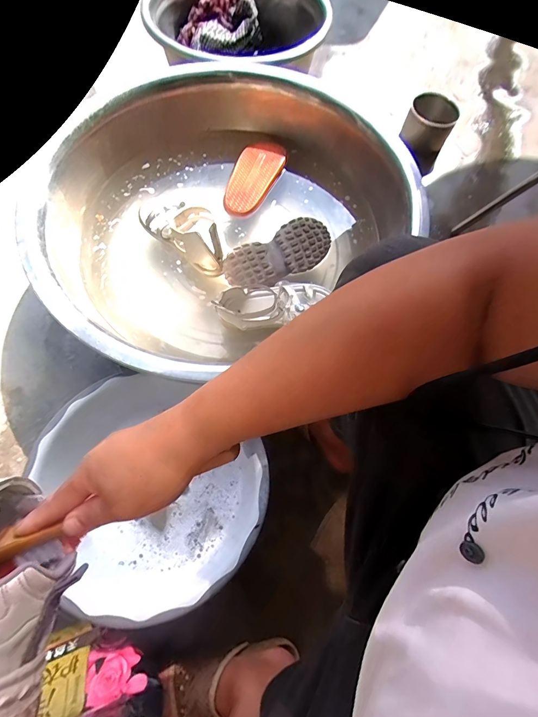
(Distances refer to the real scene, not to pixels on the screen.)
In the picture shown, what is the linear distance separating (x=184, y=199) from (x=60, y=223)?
10.36 inches

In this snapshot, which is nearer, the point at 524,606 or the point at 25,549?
the point at 524,606

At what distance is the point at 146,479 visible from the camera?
222mm

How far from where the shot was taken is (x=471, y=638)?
15.3 cm

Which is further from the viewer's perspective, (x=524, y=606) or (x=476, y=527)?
(x=476, y=527)

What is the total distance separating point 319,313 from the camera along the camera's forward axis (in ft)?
0.72

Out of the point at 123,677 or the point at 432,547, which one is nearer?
the point at 432,547

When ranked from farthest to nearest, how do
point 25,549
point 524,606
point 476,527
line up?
point 25,549
point 476,527
point 524,606

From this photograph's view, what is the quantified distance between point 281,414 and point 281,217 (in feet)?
2.24

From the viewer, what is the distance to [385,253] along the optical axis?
0.29 meters

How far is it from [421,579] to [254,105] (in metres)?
0.92

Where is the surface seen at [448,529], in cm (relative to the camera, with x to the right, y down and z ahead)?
(10.0, 9.5, 18.7)

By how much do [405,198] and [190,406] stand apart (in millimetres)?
642

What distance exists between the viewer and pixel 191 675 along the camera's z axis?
19.36 inches

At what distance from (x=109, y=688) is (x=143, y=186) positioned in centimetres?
88.1

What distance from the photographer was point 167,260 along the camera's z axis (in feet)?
2.38

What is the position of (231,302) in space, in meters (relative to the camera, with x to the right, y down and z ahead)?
(-0.073, -0.111, 0.663)

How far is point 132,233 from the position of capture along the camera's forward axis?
0.73 meters

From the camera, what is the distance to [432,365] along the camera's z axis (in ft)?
0.65

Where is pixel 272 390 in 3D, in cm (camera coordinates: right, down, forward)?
(0.2, 2.0, 21.5)

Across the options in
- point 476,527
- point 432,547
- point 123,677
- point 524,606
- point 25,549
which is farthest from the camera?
point 123,677

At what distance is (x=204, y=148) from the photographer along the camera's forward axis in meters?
0.82

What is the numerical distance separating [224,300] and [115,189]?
0.39m
